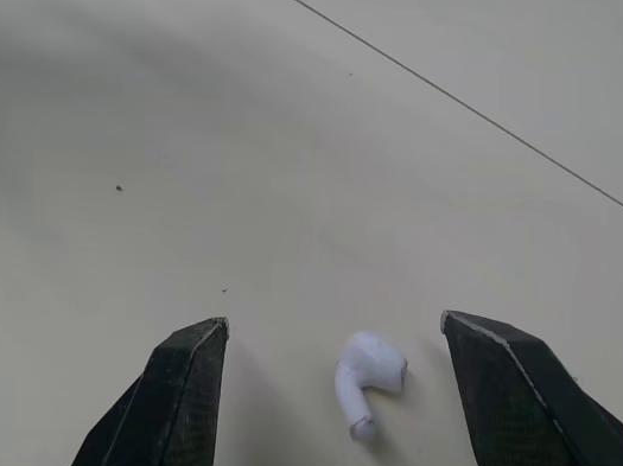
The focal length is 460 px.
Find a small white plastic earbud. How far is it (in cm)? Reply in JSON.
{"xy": [367, 381], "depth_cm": 11.1}
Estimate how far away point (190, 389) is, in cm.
7.0
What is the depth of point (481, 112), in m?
0.190
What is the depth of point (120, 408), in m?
0.068
